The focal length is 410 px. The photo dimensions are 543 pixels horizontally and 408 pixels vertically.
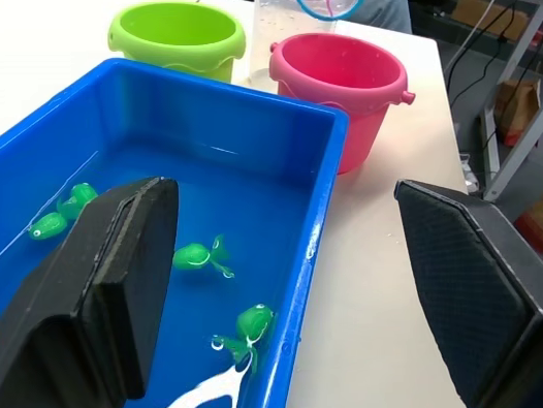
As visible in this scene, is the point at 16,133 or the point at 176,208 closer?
the point at 176,208

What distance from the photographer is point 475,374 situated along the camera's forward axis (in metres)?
0.066

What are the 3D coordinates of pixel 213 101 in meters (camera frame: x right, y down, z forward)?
(-0.042, -0.073, 0.288)

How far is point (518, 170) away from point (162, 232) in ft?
6.798

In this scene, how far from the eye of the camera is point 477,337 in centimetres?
6.5

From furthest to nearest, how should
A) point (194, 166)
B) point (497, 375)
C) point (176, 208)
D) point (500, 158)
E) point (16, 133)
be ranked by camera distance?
point (500, 158)
point (194, 166)
point (16, 133)
point (176, 208)
point (497, 375)

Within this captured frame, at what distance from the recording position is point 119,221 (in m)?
0.066

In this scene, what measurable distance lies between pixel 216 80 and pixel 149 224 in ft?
0.877

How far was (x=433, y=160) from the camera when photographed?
0.387 metres

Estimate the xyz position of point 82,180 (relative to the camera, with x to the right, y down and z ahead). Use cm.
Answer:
(-13.1, -1.6, 27.8)

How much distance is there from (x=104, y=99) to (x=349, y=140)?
0.181 meters

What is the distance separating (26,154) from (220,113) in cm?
12.8

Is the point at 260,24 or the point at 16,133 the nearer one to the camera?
the point at 16,133

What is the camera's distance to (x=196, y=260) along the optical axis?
22.5 centimetres

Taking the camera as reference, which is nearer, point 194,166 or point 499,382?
point 499,382

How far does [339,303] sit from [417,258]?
0.166m

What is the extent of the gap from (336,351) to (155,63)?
0.233m

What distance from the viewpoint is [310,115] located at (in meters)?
0.276

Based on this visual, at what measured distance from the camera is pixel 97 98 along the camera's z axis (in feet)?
0.899

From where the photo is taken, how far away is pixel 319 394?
0.660 ft

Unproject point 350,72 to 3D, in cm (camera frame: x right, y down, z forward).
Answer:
(6.8, -11.3, 34.9)

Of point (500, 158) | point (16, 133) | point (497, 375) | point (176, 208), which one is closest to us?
point (497, 375)

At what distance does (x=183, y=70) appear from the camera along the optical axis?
29.8cm
